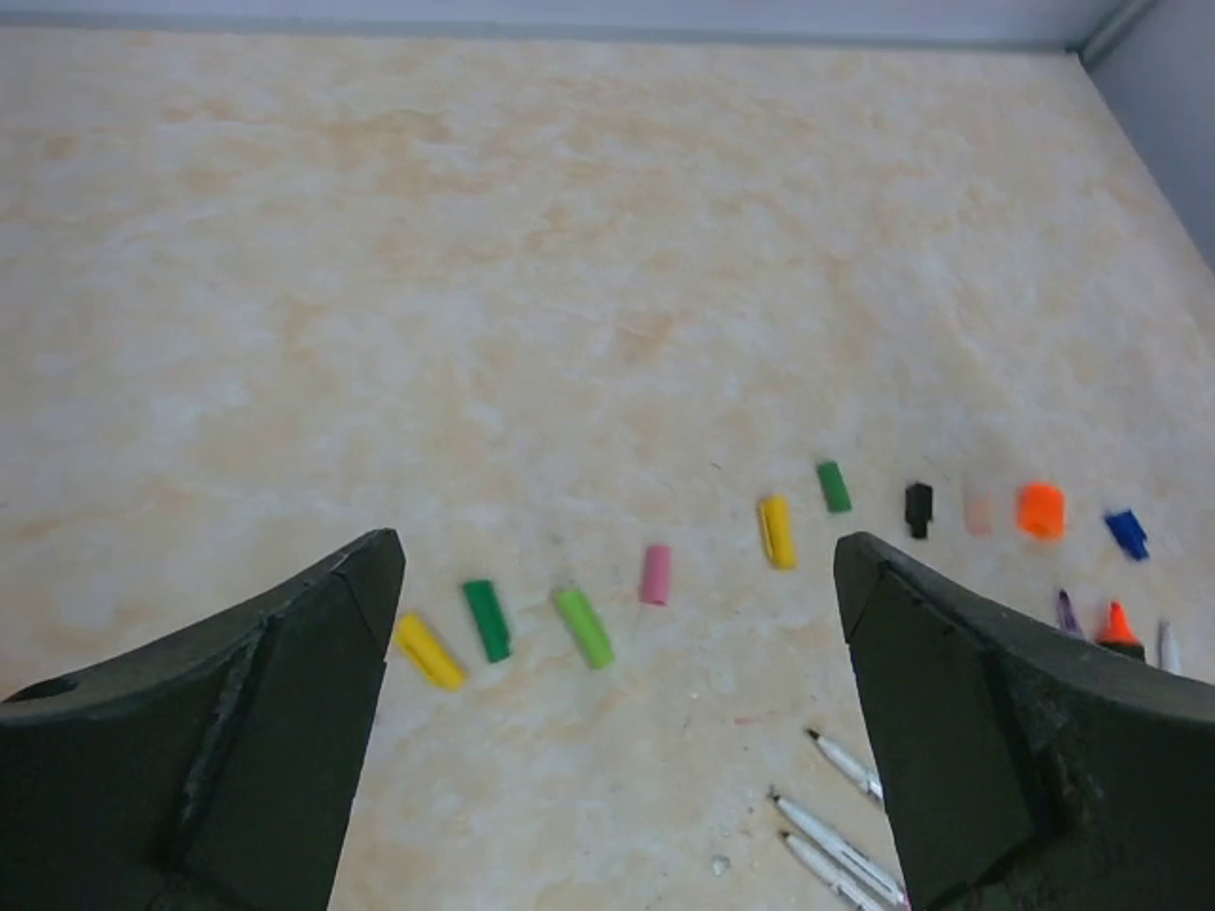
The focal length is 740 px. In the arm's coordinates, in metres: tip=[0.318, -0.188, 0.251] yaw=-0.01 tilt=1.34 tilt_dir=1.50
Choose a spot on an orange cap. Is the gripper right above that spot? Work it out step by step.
Orange cap: at (1045, 503)
Where the gripper would land: (502, 710)
Gap right in the image ≈ 0.337 m
Gap up in the image ≈ 0.139 m
Image right, in the arm's axes = (cos(yaw), sin(yaw)) = (cos(-0.01), sin(-0.01)) = (1.000, -0.010)
Image up, in the arm's axes = (-sin(yaw), cos(yaw)) = (0.010, 1.000)
Move = gap right * image right + gap up * image up = 0.337 * (1.000, -0.010) + 0.139 * (0.010, 1.000) = (0.338, 0.136) m
New position = tip + move = (0.318, -0.188) + (0.338, 0.136) = (0.656, -0.052) m
Length of the move = sqrt(0.338^2 + 0.136^2) = 0.364 m
Lined up (within 0.02 m)? 0.364 >= 0.02, so no
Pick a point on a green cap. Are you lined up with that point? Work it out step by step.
Green cap: at (576, 608)
Where the gripper would land: (502, 710)
Gap right in the image ≈ 0.032 m
Gap up in the image ≈ 0.049 m
Image right, in the arm's axes = (cos(yaw), sin(yaw)) = (cos(-0.01), sin(-0.01)) = (1.000, -0.010)
Image up, in the arm's axes = (-sin(yaw), cos(yaw)) = (0.010, 1.000)
Move = gap right * image right + gap up * image up = 0.032 * (1.000, -0.010) + 0.049 * (0.010, 1.000) = (0.032, 0.049) m
New position = tip + move = (0.318, -0.188) + (0.032, 0.049) = (0.350, -0.139) m
Length of the move = sqrt(0.032^2 + 0.049^2) = 0.059 m
Lined up (within 0.02 m)? 0.059 >= 0.02, so no
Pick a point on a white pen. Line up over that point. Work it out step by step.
White pen: at (838, 881)
Where the gripper would land: (502, 710)
Gap right in the image ≈ 0.168 m
Gap up in the image ≈ -0.072 m
Image right, in the arm's axes = (cos(yaw), sin(yaw)) = (cos(-0.01), sin(-0.01)) = (1.000, -0.010)
Image up, in the arm's axes = (-sin(yaw), cos(yaw)) = (0.010, 1.000)
Move = gap right * image right + gap up * image up = 0.168 * (1.000, -0.010) + (-0.072) * (0.010, 1.000) = (0.167, -0.074) m
New position = tip + move = (0.318, -0.188) + (0.167, -0.074) = (0.485, -0.262) m
Length of the move = sqrt(0.167^2 + (-0.074)^2) = 0.183 m
Already lined up (within 0.02 m)? 0.183 >= 0.02, so no
